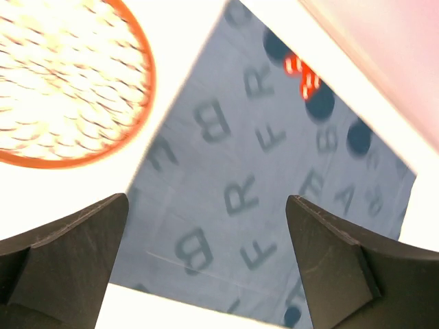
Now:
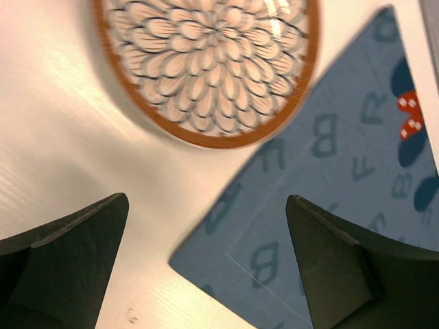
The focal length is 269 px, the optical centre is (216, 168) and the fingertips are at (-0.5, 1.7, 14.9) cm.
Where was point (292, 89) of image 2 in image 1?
[148, 97]
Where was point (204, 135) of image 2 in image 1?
[71, 159]
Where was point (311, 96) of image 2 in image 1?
[182, 93]
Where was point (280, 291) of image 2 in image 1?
[223, 272]
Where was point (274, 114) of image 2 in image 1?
[135, 122]
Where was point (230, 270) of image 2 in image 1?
[157, 265]
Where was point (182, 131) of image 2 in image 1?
[47, 163]
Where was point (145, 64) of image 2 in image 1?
out of view
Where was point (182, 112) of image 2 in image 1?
[46, 148]
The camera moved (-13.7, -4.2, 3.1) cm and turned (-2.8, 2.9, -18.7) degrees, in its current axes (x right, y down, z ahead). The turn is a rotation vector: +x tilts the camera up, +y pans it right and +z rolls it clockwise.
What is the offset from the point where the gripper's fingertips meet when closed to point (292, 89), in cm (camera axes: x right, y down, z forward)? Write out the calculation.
Same point in image 1: (148, 97)
Lens distortion: small
Corrected for the turn = (148, 97) rotated by (2.8, -2.9, 18.7) degrees = (162, 61)
Shift in x = 162 - 292 = -130 px
Pixels from centre = 162 - 216 = -54 px
Depth = (focal length * move right - pixels from centre * move ahead) / shift = (269 * (-13.7) - (-54) * 3.1) / (-130) = (-3685.3 - (-167.4)) / (-130) = -3517.9 / (-130) = 27.1 cm
Right of the camera = (x - centre x) * depth / focal length = (292 - 216) * 27.1 / 269 = 7.7 cm
Down from the camera = (y - centre y) * depth / focal length = (89 - 168) * 27.1 / 269 = -8.0 cm
From the fingertips = (right, down, depth) - fingertips = (7.7, -8.0, 27.1) - (-0.5, 1.7, 14.9) = (8.2, -9.7, 12.2) cm
Between the fingers? no
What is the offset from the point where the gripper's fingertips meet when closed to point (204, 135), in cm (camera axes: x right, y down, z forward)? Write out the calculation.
Same point in image 1: (71, 159)
Lens distortion: small
Corrected for the turn = (71, 159) rotated by (2.8, -2.9, 18.7) degrees = (65, 96)
Shift in x = 65 - 204 = -139 px
Pixels from centre = 65 - 216 = -151 px
Depth = (focal length * move right - pixels from centre * move ahead) / shift = (269 * (-13.7) - (-151) * 3.1) / (-139) = (-3685.3 - (-468.1)) / (-139) = -3217.2 / (-139) = 23.1 cm
Right of the camera = (x - centre x) * depth / focal length = (204 - 216) * 23.1 / 269 = -1.0 cm
Down from the camera = (y - centre y) * depth / focal length = (135 - 168) * 23.1 / 269 = -2.8 cm
From the fingertips = (right, down, depth) - fingertips = (-1.0, -2.8, 23.1) - (-0.5, 1.7, 14.9) = (-0.5, -4.5, 8.2) cm
Between the fingers? no
